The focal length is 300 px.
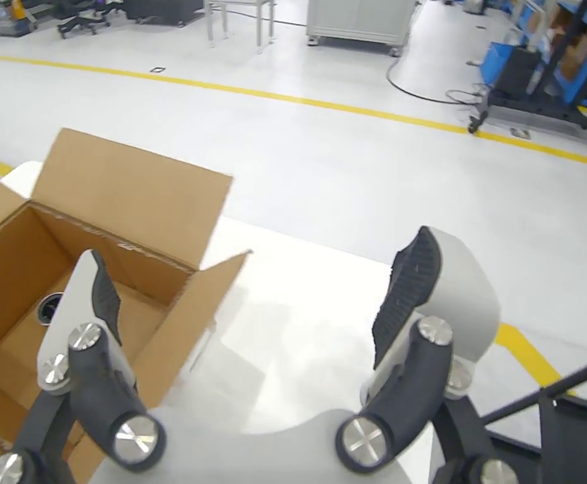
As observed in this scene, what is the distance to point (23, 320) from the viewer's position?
439 millimetres

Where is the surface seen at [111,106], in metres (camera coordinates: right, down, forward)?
(-1.386, -1.022, 2.098)

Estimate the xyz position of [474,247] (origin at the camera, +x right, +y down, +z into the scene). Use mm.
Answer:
(806, 24, 1411)

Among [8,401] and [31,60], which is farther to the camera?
[31,60]

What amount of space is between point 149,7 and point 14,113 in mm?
2279

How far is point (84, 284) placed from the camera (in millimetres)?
93

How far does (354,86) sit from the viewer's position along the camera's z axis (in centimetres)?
251.0

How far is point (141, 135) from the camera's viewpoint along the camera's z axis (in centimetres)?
188.3

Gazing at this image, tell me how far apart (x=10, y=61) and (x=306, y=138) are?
3250mm

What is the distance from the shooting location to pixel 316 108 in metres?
2.23

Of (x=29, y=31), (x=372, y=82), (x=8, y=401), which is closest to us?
(x=8, y=401)

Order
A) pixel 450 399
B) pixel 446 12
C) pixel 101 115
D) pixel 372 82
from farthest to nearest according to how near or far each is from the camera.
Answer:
pixel 446 12
pixel 372 82
pixel 101 115
pixel 450 399

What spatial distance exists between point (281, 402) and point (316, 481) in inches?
15.82

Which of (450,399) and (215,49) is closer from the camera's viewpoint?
(450,399)

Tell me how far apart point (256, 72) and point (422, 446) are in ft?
9.41

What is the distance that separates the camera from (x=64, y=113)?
6.563 ft

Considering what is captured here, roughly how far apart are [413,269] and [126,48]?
3.85m

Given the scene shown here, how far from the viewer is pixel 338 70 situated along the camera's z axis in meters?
2.70

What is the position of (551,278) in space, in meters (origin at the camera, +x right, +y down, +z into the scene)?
(1.087, 0.156, 1.317)

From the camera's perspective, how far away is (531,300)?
1239 millimetres

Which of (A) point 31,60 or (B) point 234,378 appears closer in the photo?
(B) point 234,378

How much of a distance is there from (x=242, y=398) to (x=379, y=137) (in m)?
1.91

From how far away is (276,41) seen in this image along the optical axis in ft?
10.38
